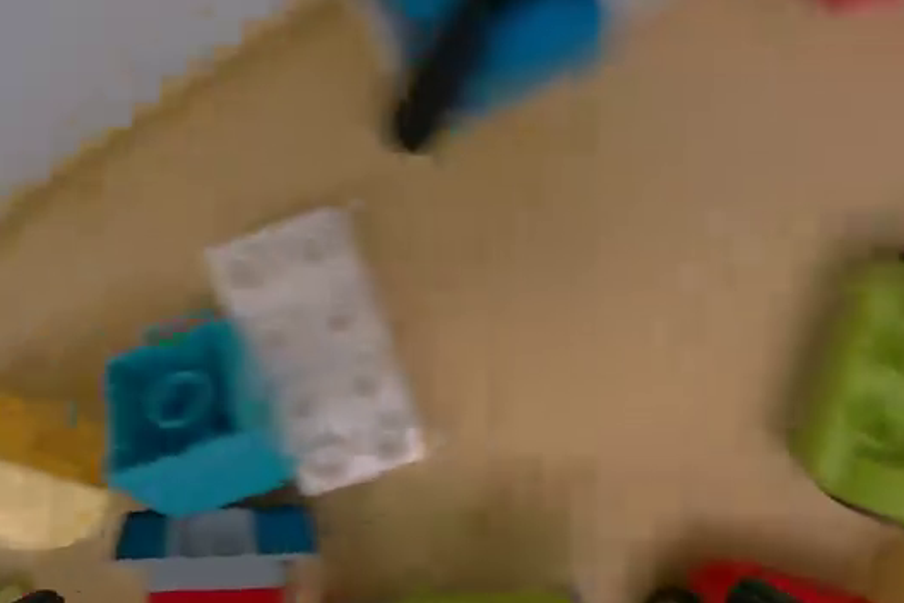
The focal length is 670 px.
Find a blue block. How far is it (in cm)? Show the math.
Location: (194, 441)
Opposite edges: (156, 345), (213, 507)
Size in pixels = sqrt((213 - 156)**2 + (507 - 345)**2) = 172 px
True size ~ 3.9 cm
Depth = focal length * true size / size in pixels = 670 * 3.9 / 172 = 15.2 cm
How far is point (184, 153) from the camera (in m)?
0.159
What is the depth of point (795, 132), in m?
0.157
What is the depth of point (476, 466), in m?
0.178
